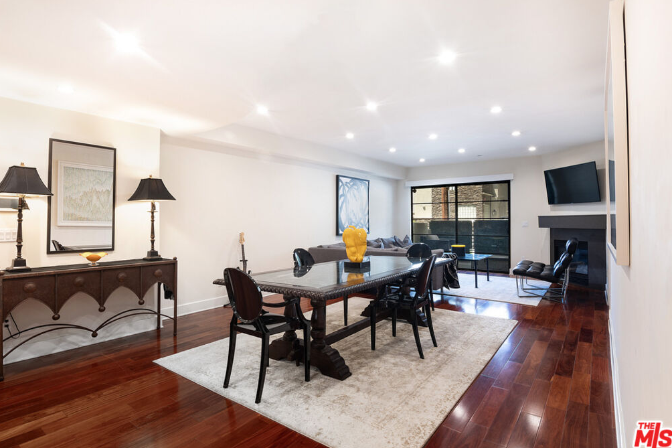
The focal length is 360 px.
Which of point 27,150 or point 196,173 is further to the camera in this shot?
point 196,173

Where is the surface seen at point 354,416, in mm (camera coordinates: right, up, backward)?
(113, -1221, -2304)

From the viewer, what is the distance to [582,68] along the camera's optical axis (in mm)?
3361

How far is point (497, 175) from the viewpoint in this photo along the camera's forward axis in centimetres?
847

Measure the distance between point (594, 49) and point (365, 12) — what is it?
80.3 inches

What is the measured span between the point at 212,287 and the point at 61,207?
2281 mm

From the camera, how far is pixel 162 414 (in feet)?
7.73

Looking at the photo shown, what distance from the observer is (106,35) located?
93.9 inches

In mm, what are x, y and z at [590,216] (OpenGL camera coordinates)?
(4419, 133, -6385)

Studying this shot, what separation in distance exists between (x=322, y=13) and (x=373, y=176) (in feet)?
22.1

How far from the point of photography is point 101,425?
223 centimetres

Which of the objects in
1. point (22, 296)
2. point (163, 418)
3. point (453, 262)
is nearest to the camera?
point (163, 418)

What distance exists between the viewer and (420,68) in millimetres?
3257

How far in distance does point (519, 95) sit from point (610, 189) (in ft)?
6.94

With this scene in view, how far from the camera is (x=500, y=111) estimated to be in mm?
4632

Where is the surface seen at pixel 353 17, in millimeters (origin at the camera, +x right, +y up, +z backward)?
(116, 1384, -2384)

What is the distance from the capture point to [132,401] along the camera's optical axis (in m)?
2.52

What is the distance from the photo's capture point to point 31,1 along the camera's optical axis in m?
1.99

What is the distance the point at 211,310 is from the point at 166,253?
104 cm

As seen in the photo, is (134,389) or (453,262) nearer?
(134,389)

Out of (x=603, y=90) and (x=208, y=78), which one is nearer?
(x=208, y=78)

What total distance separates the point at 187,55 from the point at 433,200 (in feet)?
25.7

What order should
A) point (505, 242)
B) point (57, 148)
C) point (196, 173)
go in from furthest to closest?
point (505, 242)
point (196, 173)
point (57, 148)
